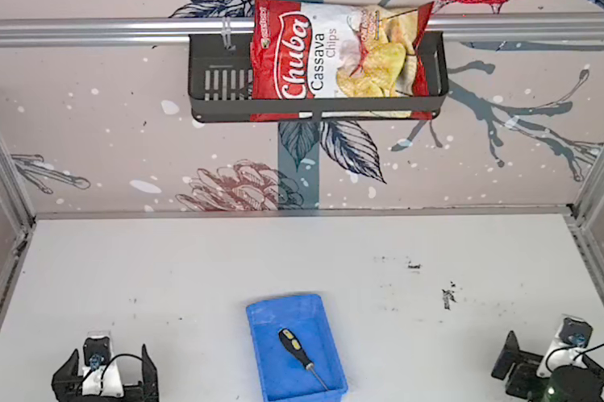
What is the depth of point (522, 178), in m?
1.22
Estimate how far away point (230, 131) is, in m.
1.13
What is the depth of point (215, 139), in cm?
114.4
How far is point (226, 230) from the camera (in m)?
1.26
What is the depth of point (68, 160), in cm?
117.9
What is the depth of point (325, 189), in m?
1.24
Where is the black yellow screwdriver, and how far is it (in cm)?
(286, 336), 101.0 cm
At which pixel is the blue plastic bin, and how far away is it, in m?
(289, 387), 0.983 m
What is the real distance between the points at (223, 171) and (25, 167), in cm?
39.9
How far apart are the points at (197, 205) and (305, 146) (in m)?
0.27
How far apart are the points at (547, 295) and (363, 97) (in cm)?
53.2
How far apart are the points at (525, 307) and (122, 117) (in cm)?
82.9
